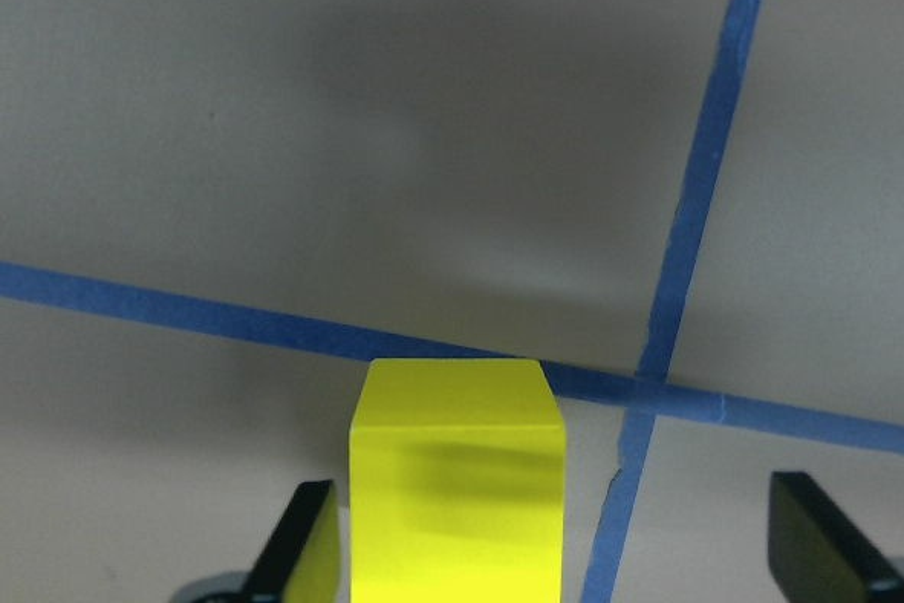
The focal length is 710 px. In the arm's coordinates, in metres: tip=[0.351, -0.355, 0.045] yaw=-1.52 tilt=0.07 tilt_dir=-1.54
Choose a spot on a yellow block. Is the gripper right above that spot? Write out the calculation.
Yellow block: pixel (456, 481)
Spot straight below the gripper: (548, 491)
Error right in the picture ≈ -0.021 m
Error up in the picture ≈ 0.004 m
Picture right, in the arm's axes = (cos(yaw), sin(yaw)) = (cos(-1.52), sin(-1.52)) = (0.051, -0.999)
Picture up, in the arm's axes = (-sin(yaw), cos(yaw)) = (0.999, 0.051)
Move = error right · picture right + error up · picture up = -0.021 · (0.051, -0.999) + 0.004 · (0.999, 0.051) = (0.003, 0.021) m
Target = tip + move = (0.351, -0.355) + (0.003, 0.021) = (0.354, -0.334) m
Length of the move = √(0.003² + 0.021²) = 0.021 m
Lined up (within 0.02 m)? 0.021 ≥ 0.02, so no
